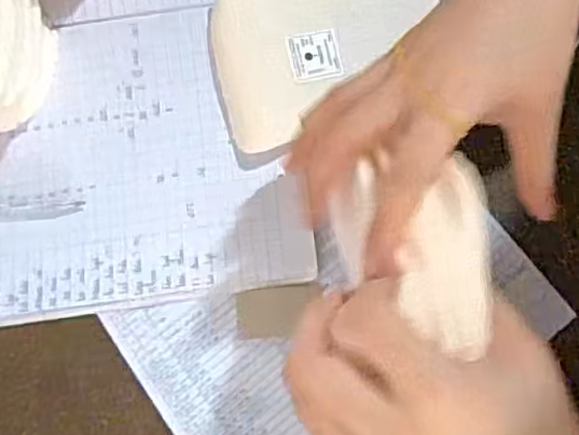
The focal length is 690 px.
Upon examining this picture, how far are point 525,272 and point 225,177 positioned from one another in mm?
179

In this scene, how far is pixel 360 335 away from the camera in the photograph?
0.277 metres

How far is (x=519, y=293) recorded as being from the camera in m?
0.381

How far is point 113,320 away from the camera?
16.06 inches

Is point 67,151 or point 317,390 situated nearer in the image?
point 317,390

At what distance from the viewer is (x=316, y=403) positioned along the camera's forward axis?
0.281 metres

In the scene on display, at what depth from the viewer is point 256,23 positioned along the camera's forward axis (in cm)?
40.6

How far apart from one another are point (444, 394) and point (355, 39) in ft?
0.750

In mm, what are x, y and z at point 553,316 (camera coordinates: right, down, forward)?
(145, 54, 378)

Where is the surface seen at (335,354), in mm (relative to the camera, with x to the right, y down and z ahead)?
(19, 52, 280)

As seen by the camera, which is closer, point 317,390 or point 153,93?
point 317,390

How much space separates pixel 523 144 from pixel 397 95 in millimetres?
63

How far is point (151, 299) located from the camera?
1.324 feet

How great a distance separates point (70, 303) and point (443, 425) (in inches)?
9.13

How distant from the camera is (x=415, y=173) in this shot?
11.52 inches

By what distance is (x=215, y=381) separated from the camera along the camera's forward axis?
15.58 inches

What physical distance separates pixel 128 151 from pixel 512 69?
23.2 cm

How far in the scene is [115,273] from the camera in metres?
0.407

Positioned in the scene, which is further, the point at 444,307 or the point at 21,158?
the point at 21,158

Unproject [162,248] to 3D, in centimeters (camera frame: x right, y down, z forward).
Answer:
(-7.1, 1.6, 40.6)

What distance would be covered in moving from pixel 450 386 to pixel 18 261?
263 millimetres
